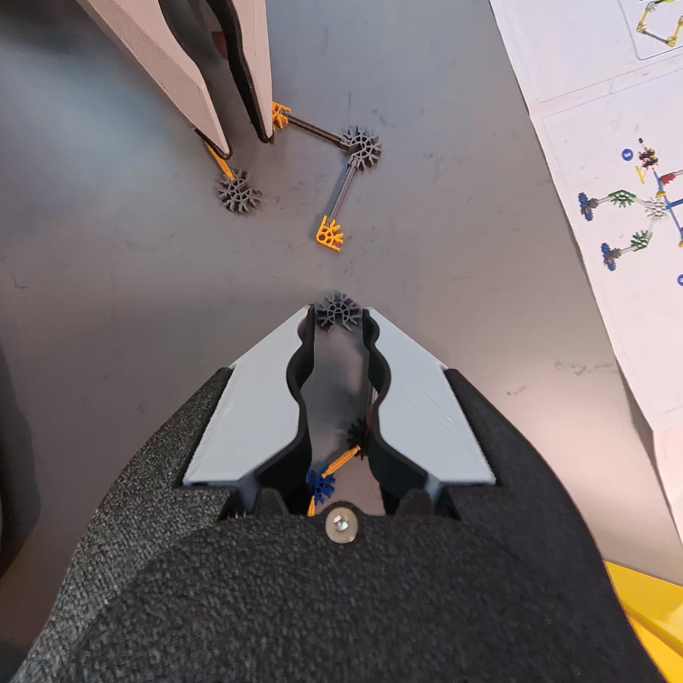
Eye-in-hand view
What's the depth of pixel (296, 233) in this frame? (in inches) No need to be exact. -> 6 inches
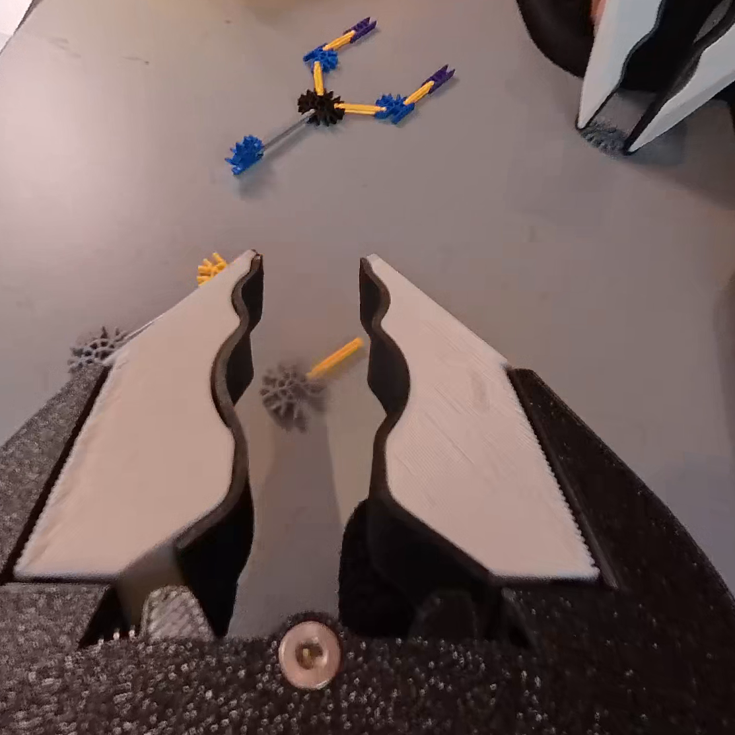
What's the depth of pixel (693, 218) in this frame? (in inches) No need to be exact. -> 10 inches
